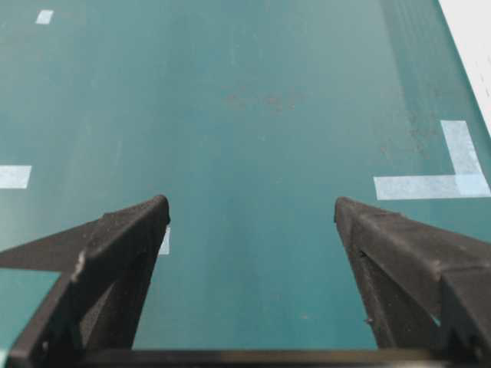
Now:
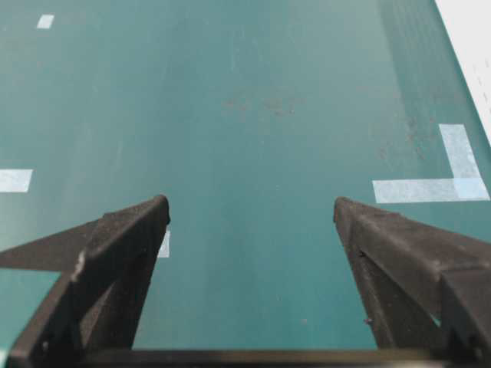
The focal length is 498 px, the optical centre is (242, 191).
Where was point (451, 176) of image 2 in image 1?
[452, 173]
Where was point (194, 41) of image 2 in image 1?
[193, 37]
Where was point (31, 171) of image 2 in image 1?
[30, 167]
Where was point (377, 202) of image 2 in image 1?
[378, 198]
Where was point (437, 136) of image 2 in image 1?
[439, 132]
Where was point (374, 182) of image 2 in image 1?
[374, 178]
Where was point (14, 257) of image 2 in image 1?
on the gripper
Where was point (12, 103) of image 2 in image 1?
[10, 100]
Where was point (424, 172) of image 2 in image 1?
[425, 168]
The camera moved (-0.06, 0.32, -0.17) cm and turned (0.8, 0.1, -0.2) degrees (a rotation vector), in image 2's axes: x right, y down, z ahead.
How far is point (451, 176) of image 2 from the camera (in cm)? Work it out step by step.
Match in image 1: (452, 173)
Lens distortion: small
Without the rotation = (452, 173) rotated by (-0.8, -0.1, 0.2) degrees = (451, 181)
Disparity in y = 181 − 176 = 5 px, too small to triangulate
Depth ≈ 32.7 cm
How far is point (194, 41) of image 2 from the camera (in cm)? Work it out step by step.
Match in image 1: (193, 37)
Lens distortion: small
Without the rotation = (193, 37) rotated by (-0.8, -0.1, 0.2) degrees = (193, 44)
Disparity in y = 44 − 41 = 3 px, too small to triangulate
Depth ≈ 40.2 cm
